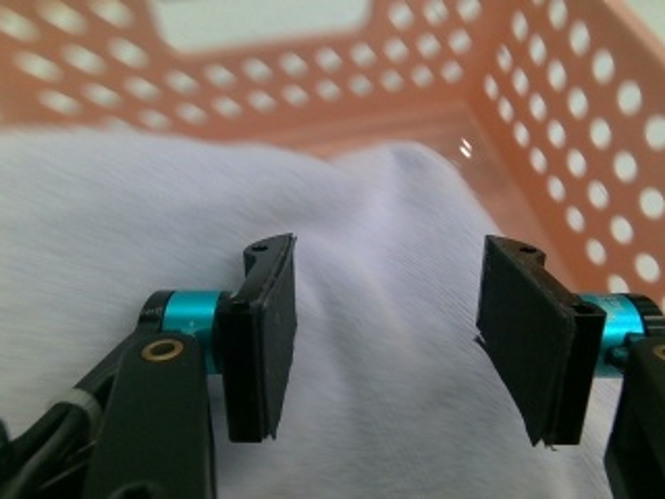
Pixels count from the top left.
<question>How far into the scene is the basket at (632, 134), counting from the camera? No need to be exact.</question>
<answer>0.15 meters</answer>
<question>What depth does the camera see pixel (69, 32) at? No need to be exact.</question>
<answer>0.16 meters</answer>
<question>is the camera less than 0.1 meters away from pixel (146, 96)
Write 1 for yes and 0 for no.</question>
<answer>0</answer>
